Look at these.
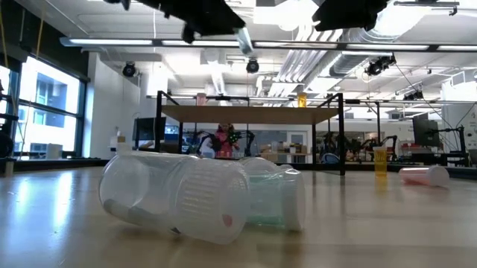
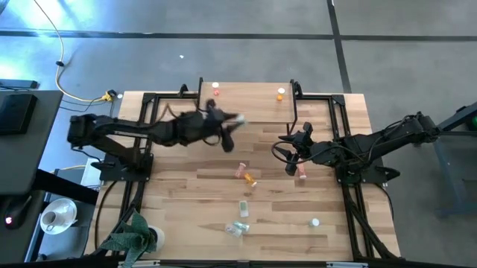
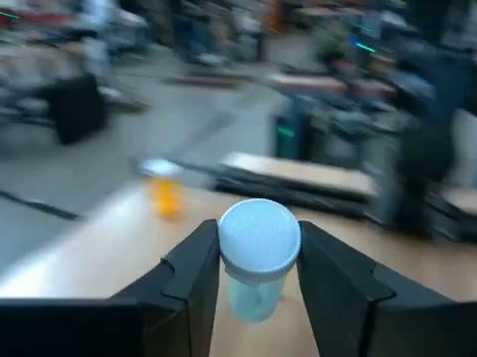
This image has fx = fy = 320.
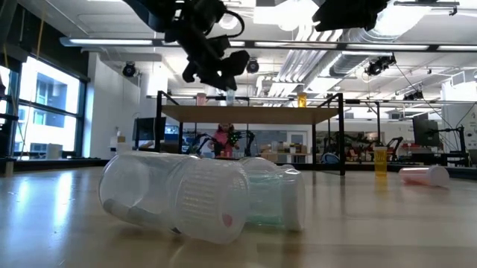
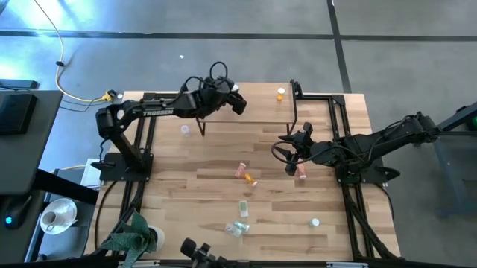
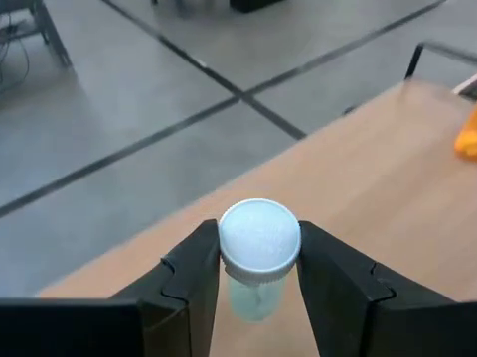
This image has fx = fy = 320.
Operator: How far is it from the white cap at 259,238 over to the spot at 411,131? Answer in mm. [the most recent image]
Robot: Approximately 196 millimeters.
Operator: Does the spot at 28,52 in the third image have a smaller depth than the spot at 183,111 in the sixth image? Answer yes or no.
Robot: No.
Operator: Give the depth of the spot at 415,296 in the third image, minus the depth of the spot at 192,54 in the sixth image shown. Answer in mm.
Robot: -2383 millimeters.
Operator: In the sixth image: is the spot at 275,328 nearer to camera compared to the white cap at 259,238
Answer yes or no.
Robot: No.
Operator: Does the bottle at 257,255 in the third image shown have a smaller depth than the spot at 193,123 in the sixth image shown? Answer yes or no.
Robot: Yes.
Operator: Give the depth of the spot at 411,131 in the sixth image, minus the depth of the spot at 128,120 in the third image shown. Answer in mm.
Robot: -3296 millimeters.
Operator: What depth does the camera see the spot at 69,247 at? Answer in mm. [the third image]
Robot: Approximately 347 millimeters.
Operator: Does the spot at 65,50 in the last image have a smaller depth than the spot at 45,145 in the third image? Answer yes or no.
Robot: Yes.
